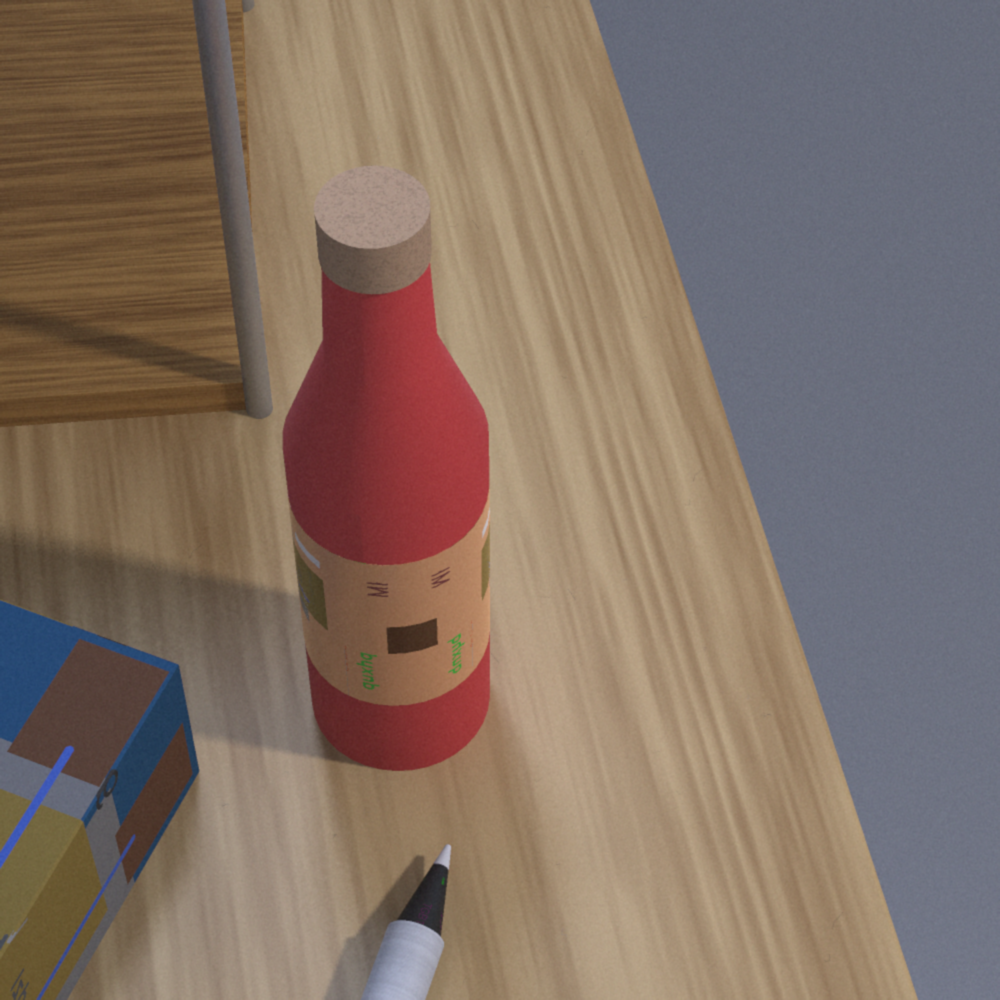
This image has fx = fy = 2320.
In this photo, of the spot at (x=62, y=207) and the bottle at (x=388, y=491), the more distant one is the spot at (x=62, y=207).
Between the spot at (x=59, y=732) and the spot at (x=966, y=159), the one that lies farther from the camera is the spot at (x=966, y=159).
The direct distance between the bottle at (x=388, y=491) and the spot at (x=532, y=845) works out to 155 mm.
